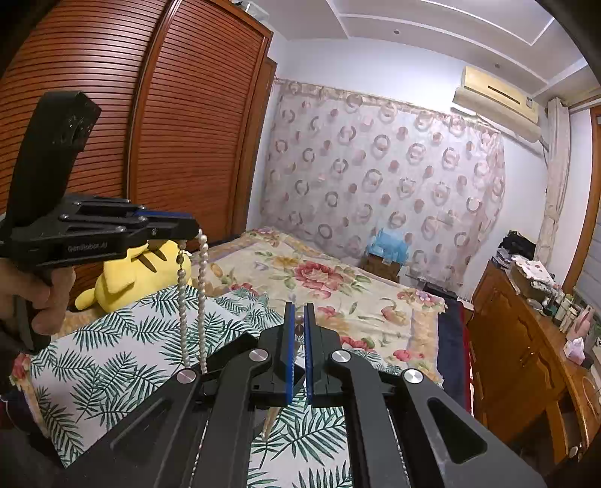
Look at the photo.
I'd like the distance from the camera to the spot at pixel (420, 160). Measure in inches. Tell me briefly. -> The estimated depth of the spot at pixel (420, 160) from the camera is 66.4 in.
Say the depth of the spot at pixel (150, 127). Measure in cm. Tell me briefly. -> The spot at pixel (150, 127) lies at roughly 70.6 cm from the camera.
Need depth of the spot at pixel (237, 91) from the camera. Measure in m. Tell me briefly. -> The distance between the lens and the spot at pixel (237, 91) is 1.039 m.
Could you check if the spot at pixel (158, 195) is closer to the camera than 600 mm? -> no
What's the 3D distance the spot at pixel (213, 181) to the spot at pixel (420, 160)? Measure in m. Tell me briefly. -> The spot at pixel (213, 181) and the spot at pixel (420, 160) are 1.652 m apart.
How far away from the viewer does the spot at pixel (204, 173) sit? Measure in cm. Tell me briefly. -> The distance from the camera to the spot at pixel (204, 173) is 111.8 cm.
